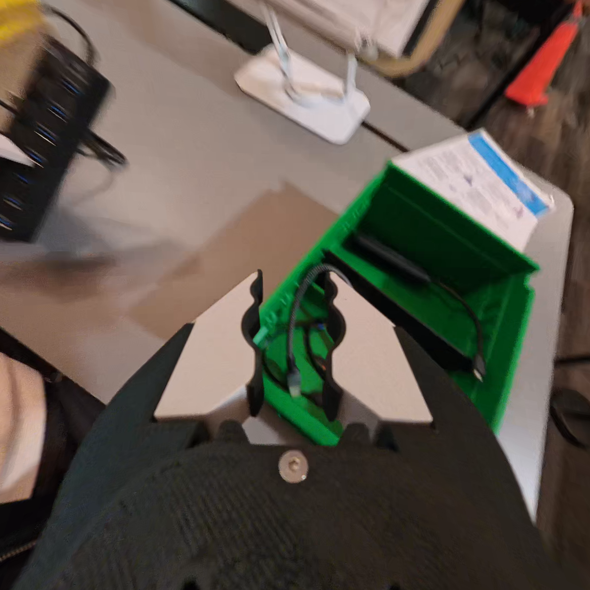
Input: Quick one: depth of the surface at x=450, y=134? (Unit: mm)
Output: Depth: 519 mm.
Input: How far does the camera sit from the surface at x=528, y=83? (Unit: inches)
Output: 78.1 in from the camera.
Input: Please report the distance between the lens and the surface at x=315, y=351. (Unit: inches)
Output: It's about 11.8 in away.
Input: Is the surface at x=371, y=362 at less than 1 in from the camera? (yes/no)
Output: no
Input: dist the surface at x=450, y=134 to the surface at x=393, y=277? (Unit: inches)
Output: Just about 15.5 in.
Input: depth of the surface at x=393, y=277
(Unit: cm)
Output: Looks like 36.2 cm.
